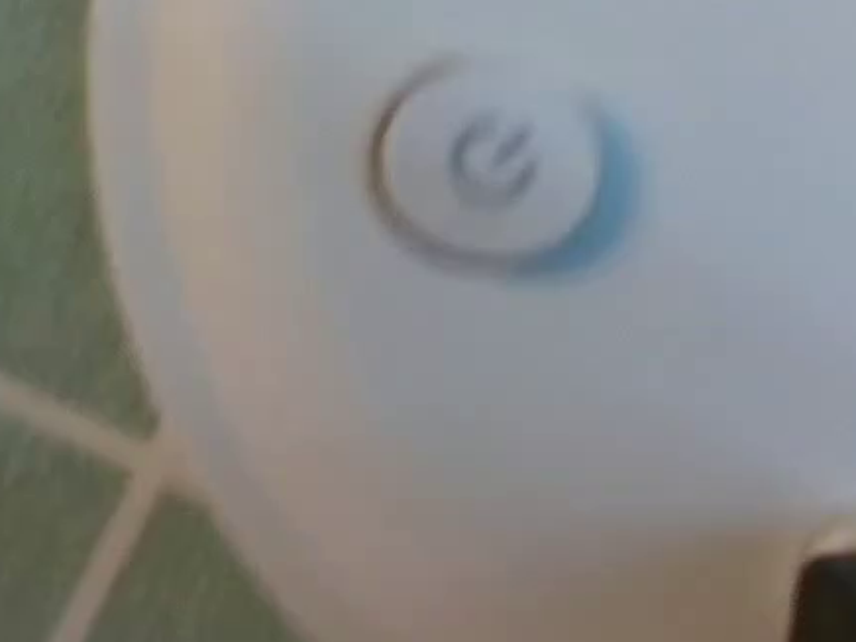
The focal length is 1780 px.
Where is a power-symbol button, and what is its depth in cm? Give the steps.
Pixel: (491, 165)
Opposite edges: (376, 133), (597, 199)
Apparent size = √((597 − 376)² + (199 − 133)²) = 231 px
True size ≈ 1.6 cm
Distance = focal length × true size ÷ apparent size = 1780 × 1.6 ÷ 231 = 12.3 cm
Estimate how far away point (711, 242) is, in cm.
12.6
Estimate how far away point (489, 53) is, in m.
0.12
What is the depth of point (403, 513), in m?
0.13
